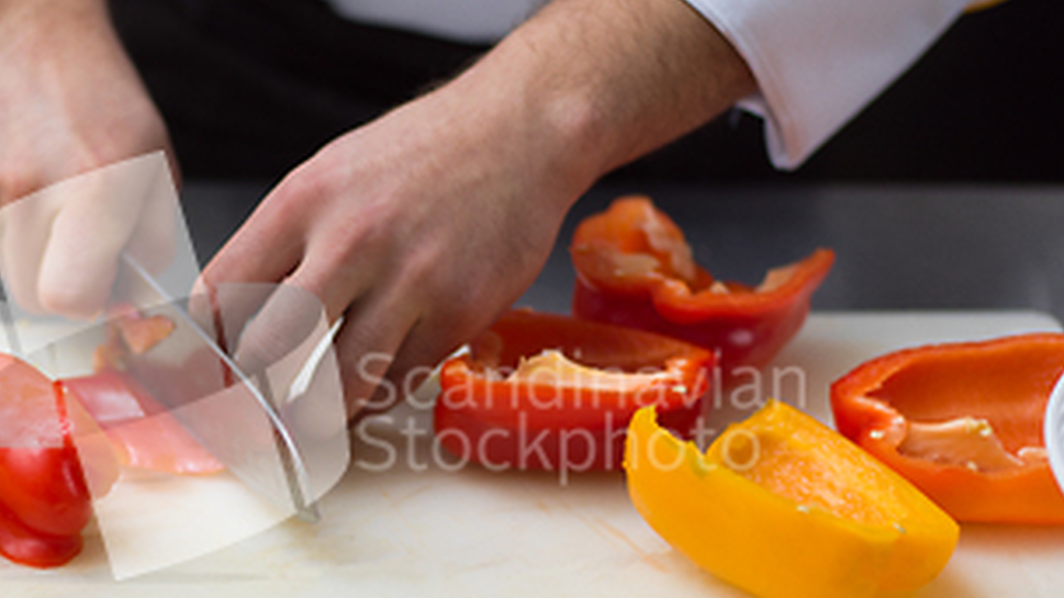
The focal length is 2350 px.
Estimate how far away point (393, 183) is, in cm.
70.5
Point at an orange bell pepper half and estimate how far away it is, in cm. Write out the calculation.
Location: (789, 512)
Opposite edges: (624, 459), (946, 561)
Size in the image = sqrt((946 - 624)^2 + (561 - 459)^2) = 338 px
Physical size ≈ 9.6 cm
Distance = focal length * physical size / size in the image = 2350 * 9.6 / 338 = 66.7 cm
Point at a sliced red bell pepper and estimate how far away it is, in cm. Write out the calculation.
Location: (565, 393)
Opposite edges: (439, 407), (708, 372)
Size in the image = sqrt((708 - 439)^2 + (407 - 372)^2) = 271 px
Physical size ≈ 8.4 cm
Distance = focal length * physical size / size in the image = 2350 * 8.4 / 271 = 72.8 cm
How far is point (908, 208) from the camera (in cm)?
94.2
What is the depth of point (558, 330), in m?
0.774
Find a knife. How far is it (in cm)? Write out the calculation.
Location: (215, 393)
Opposite edges: (120, 257), (313, 519)
Size in the image = sqrt((313 - 120)^2 + (519 - 257)^2) = 325 px
Physical size ≈ 10.0 cm
Distance = focal length * physical size / size in the image = 2350 * 10.0 / 325 = 72.3 cm
